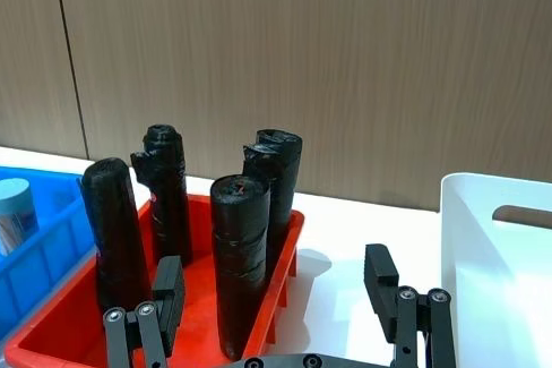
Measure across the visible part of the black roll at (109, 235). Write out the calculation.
True span ≈ 3.6 cm
Endpoints: (94, 238), (138, 230)
Span in the image = √((138 - 94)² + (238 - 230)²) = 45 px
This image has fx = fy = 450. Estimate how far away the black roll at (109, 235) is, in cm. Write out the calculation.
Depth = focal length · true span / span in the image = 450 · 3.6 / 45 = 36.0 cm
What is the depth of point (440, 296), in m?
0.141
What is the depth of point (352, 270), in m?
0.499
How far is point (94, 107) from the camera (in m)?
0.725
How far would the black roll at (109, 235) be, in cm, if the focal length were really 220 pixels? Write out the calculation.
Depth = focal length · true span / span in the image = 220 · 3.6 / 45 = 17.6 cm
